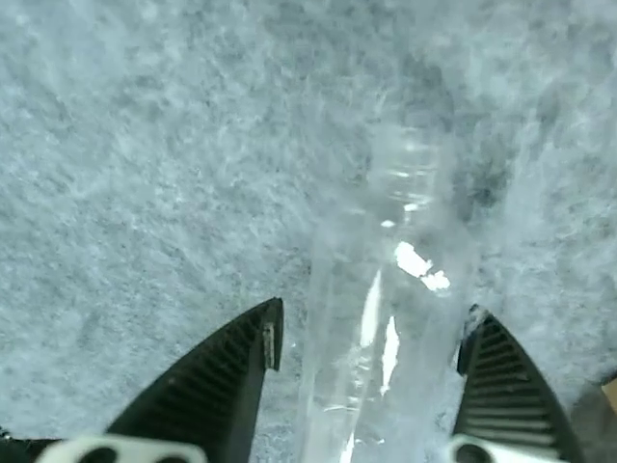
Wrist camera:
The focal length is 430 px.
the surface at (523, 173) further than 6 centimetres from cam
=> Yes.
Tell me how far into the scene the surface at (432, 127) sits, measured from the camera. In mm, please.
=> 116 millimetres.
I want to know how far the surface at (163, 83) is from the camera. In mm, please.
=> 116 millimetres.
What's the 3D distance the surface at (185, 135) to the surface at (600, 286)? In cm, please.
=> 13.2 centimetres.
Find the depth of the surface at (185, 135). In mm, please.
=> 122 millimetres.
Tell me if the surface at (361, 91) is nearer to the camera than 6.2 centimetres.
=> No.
